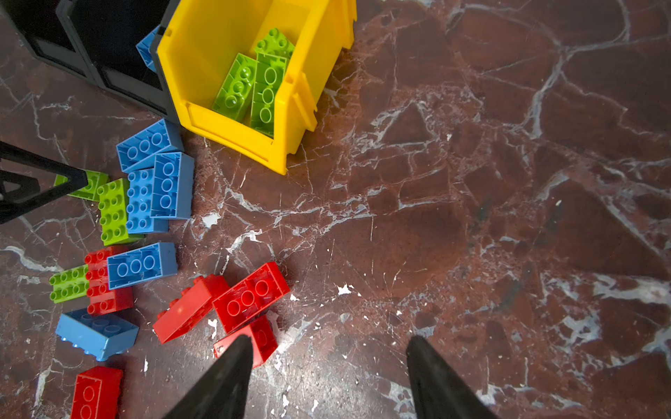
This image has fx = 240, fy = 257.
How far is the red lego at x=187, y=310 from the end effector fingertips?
Roughly 17.9 cm.
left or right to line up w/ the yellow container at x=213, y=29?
Looks like left.
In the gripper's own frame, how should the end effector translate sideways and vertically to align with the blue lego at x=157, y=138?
The in-plane displacement from the gripper axis to the blue lego at x=157, y=138 amounts to 18.9 cm left and 3.8 cm up.
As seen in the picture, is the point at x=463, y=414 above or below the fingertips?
The point at x=463, y=414 appears below the fingertips in the picture.
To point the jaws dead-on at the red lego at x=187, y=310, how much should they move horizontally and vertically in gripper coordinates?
The sideways and vertical offset from the gripper's axis to the red lego at x=187, y=310 is 12.9 cm left and 8.5 cm down.
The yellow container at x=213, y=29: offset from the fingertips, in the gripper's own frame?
It's 10.9 cm left, 13.1 cm up and 20.5 cm forward in the gripper's frame.
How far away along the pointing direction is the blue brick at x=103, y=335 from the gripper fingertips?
Roughly 9.0 cm ahead of the tips.
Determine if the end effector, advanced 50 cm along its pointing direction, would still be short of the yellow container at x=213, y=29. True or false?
False
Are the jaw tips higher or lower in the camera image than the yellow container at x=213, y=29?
The jaw tips are lower in the camera image.
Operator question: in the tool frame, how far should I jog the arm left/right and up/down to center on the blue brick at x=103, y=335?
In the end effector's frame, pointing the fingers straight at the blue brick at x=103, y=335 calls for a shift of 21.9 cm left and 11.6 cm down.
